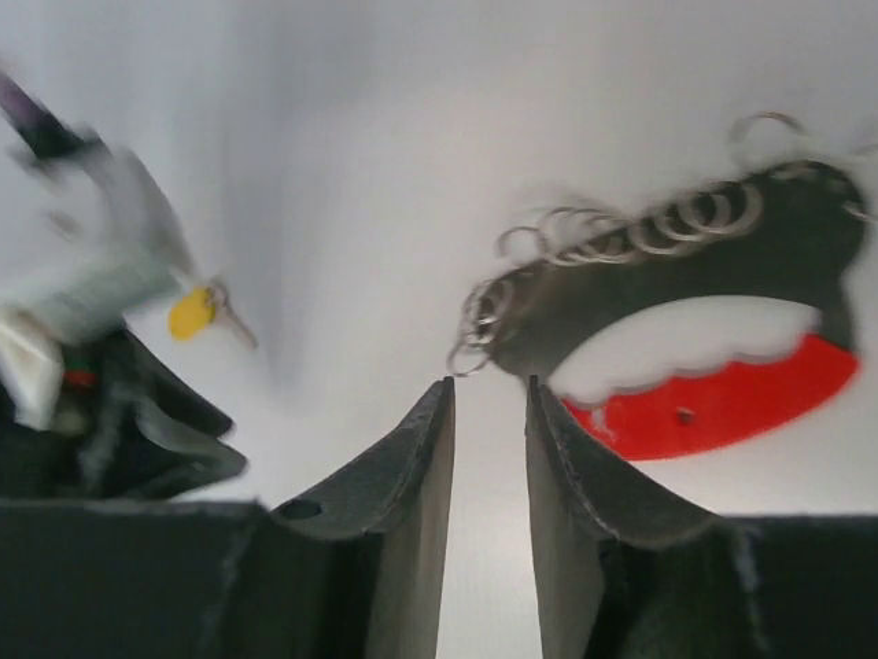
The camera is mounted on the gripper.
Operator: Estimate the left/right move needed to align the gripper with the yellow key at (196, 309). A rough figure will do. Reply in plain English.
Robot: From here, 0.18m to the left.
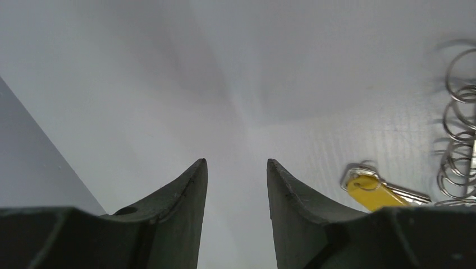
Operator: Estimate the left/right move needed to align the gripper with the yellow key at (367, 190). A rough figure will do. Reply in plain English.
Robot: From here, 0.09m to the right.
